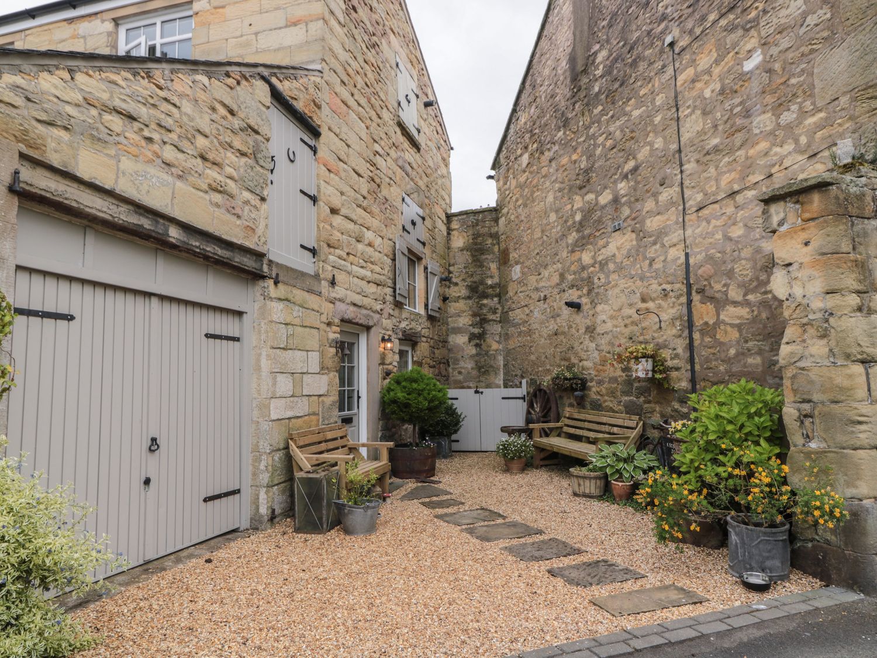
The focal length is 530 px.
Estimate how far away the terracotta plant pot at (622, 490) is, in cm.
560.5
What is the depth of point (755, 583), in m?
3.229
